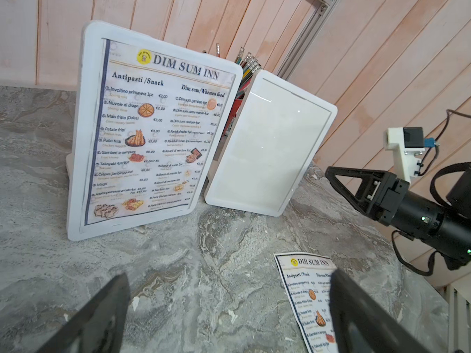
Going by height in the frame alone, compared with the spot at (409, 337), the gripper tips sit higher.
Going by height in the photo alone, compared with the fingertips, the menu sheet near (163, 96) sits higher.
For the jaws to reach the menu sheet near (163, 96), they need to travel 6.6 cm to the left, 2.5 cm up and 17.2 cm forward.
